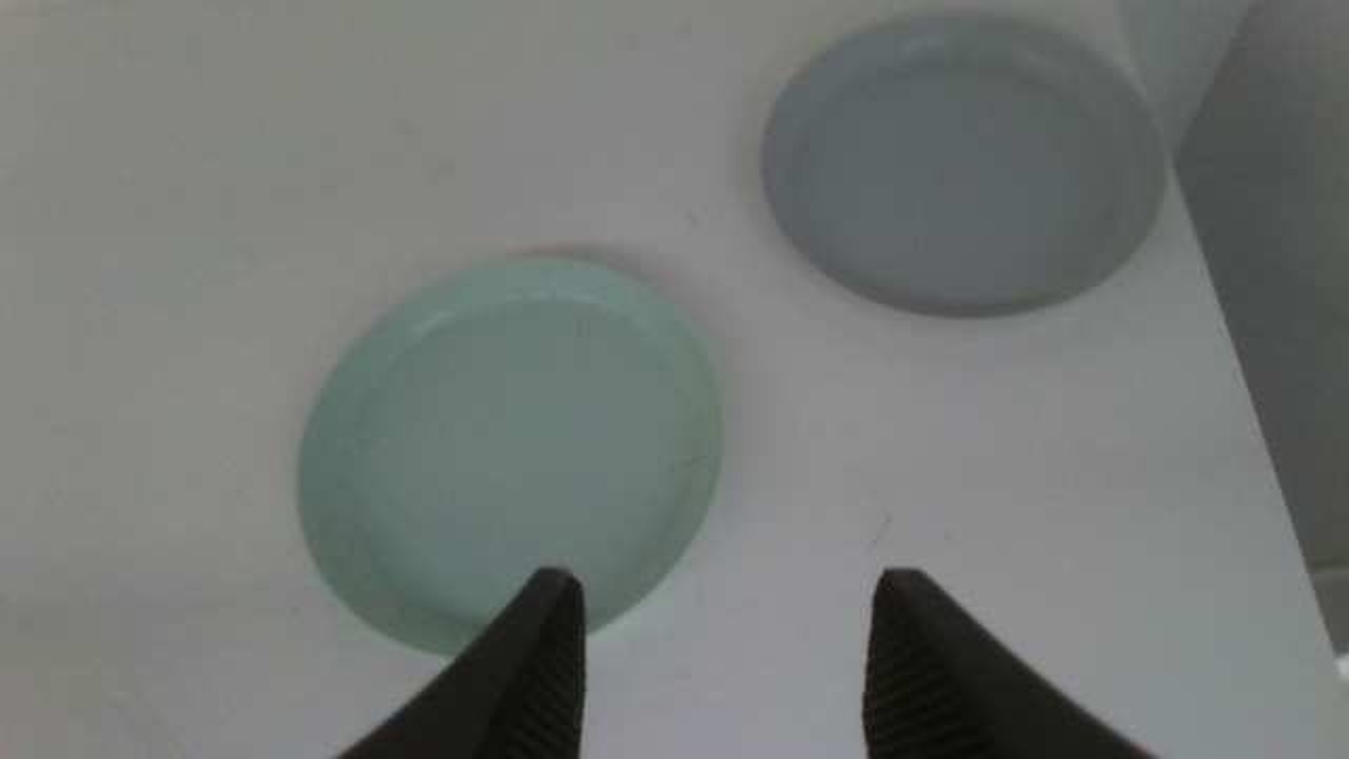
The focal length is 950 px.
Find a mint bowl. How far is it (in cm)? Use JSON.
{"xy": [513, 441], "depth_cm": 42.8}
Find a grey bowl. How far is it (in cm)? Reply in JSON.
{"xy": [960, 157], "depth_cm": 46.9}
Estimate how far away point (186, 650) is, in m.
0.40
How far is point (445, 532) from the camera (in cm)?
41.2
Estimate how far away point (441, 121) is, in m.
0.52
